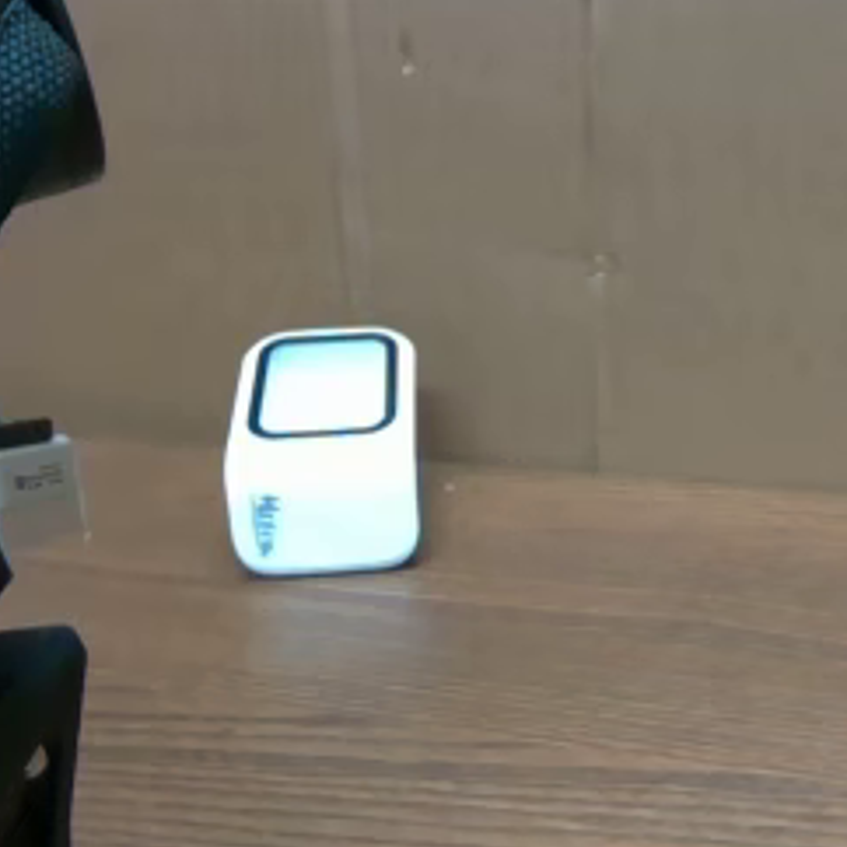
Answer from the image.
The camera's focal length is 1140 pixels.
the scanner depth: 534 mm
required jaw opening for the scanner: 91 mm
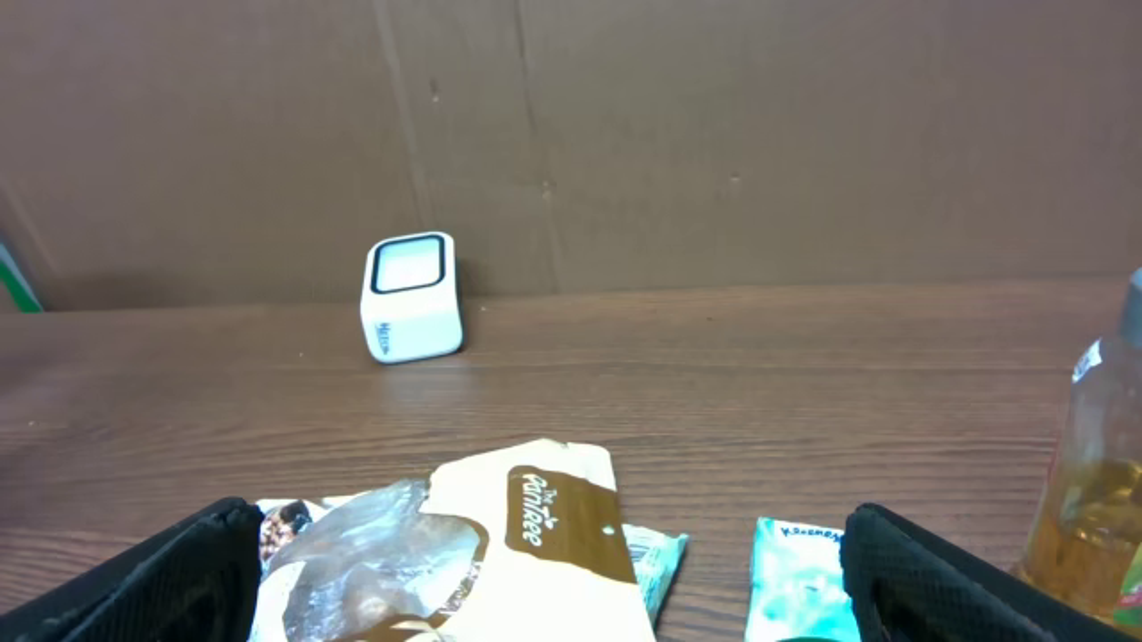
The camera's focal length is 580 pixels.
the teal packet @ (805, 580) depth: 258 mm
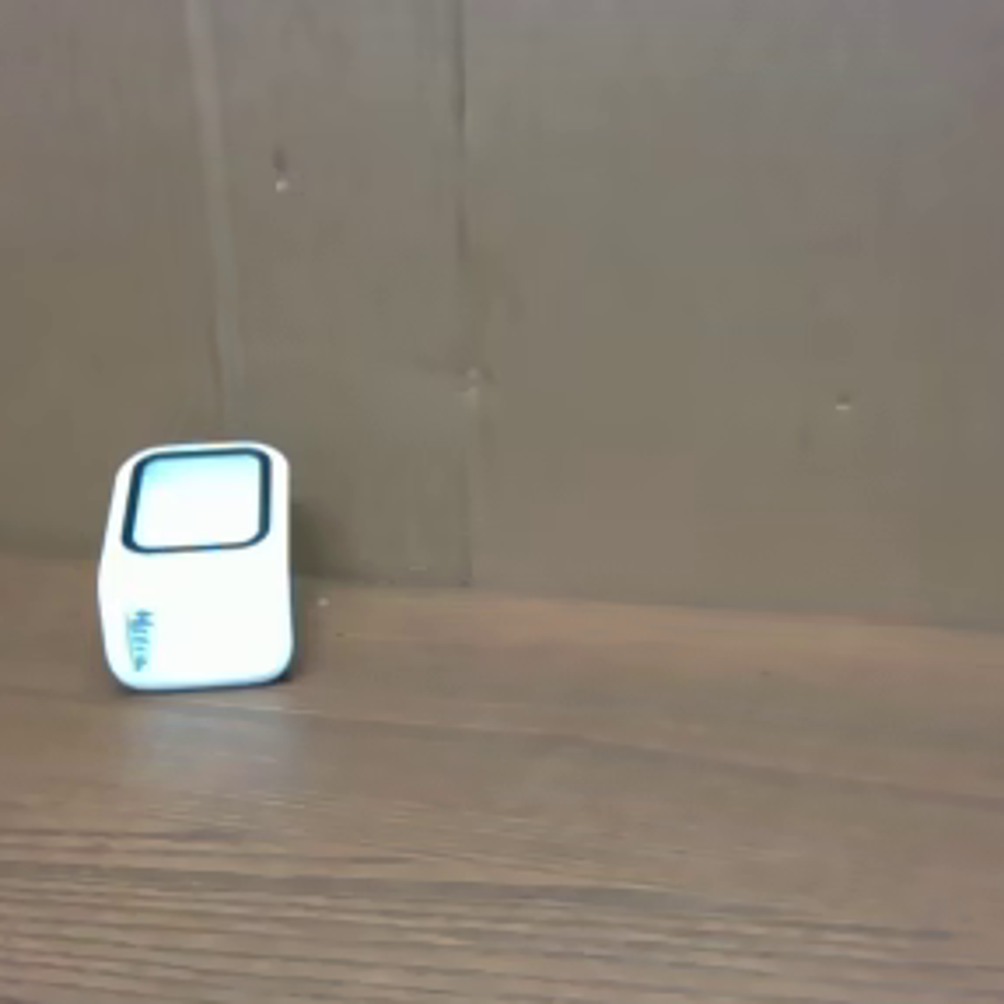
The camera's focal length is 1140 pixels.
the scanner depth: 533 mm
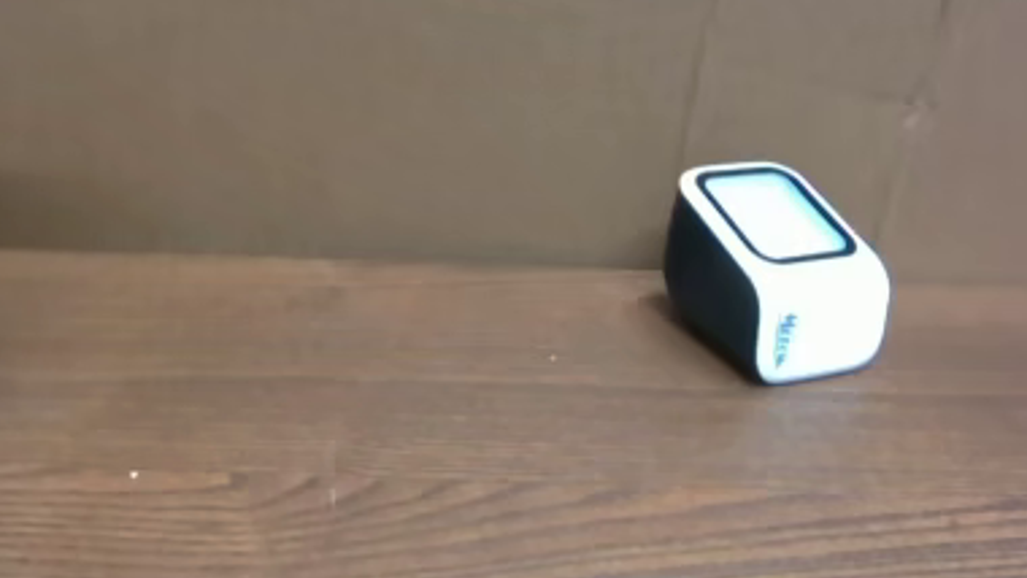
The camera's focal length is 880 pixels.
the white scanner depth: 468 mm
